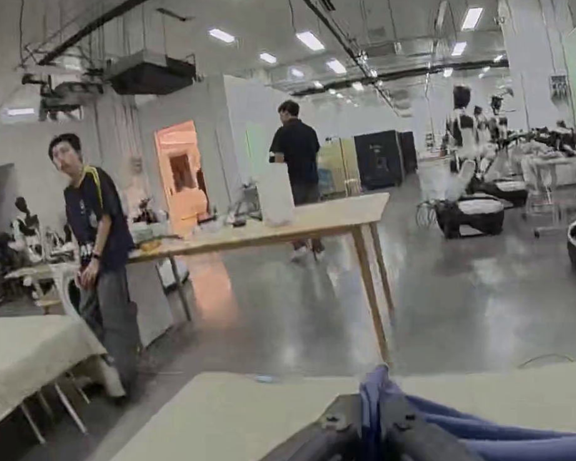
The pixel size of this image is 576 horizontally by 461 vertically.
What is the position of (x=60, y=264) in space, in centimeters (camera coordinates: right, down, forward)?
(-165.2, 22.1, 226.6)

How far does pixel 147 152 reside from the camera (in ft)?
24.934

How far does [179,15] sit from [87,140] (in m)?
3.454

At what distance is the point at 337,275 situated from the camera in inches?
126.16

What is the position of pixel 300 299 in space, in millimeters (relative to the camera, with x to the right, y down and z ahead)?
(95, 560, 2861)

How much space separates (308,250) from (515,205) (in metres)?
2.715

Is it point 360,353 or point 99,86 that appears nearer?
point 360,353

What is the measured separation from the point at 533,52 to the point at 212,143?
19.680 ft

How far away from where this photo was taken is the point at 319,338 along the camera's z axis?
2127mm

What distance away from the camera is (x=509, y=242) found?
2.871 metres

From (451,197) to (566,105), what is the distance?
2960 mm

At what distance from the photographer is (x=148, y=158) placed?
7.620m

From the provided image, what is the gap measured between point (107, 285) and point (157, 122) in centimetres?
633.9

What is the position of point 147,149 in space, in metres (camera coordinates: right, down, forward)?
(-3.209, -1.788, 7.589)

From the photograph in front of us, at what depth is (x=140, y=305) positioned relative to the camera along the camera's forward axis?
2.426m

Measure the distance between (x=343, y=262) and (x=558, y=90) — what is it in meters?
4.194

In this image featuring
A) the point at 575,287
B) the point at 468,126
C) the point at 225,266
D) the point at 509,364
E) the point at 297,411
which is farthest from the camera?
the point at 225,266

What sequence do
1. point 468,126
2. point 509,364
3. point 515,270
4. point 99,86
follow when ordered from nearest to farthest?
point 509,364 < point 515,270 < point 468,126 < point 99,86

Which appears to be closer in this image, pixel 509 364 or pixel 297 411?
pixel 297 411

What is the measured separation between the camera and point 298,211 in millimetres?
2084

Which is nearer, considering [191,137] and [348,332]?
[348,332]

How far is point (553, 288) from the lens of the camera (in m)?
1.812

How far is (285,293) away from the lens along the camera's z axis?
3083 mm
